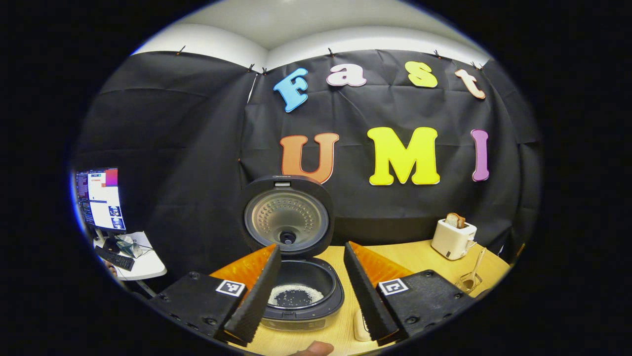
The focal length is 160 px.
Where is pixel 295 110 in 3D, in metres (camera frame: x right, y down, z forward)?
(-0.108, -0.430, 0.773)

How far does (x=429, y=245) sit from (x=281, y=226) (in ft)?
2.169

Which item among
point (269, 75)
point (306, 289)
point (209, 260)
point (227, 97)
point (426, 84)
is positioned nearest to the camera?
point (306, 289)

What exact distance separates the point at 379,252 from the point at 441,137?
0.614 m

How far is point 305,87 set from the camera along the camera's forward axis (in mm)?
740

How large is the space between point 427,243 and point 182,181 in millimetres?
1230

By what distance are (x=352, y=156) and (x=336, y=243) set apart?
1.523 ft

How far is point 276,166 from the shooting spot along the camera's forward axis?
2.499ft

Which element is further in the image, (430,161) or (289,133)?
(289,133)

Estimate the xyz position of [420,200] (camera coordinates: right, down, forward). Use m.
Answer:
(0.441, 0.100, 0.544)

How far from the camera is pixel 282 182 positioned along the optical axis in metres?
0.268

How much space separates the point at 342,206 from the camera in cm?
65.9

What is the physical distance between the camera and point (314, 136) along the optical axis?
72.2 centimetres

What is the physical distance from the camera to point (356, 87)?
0.627m

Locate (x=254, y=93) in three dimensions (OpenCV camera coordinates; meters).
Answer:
(-0.420, -0.669, 0.860)

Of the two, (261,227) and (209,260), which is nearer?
(261,227)

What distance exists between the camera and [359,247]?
126 mm

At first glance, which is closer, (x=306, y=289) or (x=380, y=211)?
(x=306, y=289)

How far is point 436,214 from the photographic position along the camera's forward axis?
518 mm

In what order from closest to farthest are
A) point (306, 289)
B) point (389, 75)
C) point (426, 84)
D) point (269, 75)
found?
1. point (306, 289)
2. point (426, 84)
3. point (389, 75)
4. point (269, 75)

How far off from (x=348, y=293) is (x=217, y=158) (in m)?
0.883

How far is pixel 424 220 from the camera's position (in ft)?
1.786
